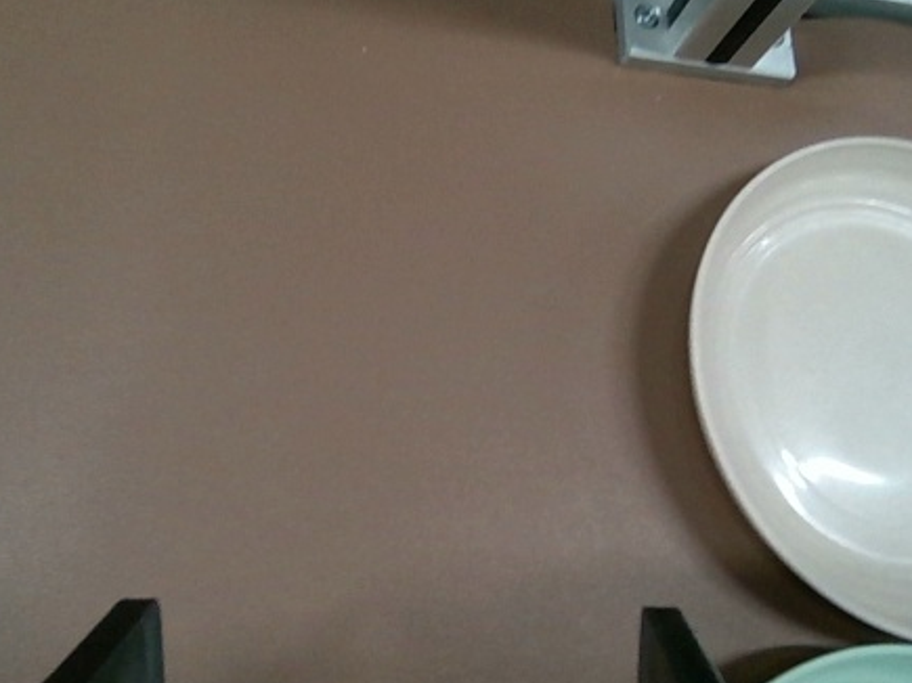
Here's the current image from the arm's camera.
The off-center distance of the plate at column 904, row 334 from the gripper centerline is 199 mm right.
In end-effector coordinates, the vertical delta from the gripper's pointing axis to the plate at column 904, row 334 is 48 mm up.
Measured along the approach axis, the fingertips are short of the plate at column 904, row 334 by 179 mm.
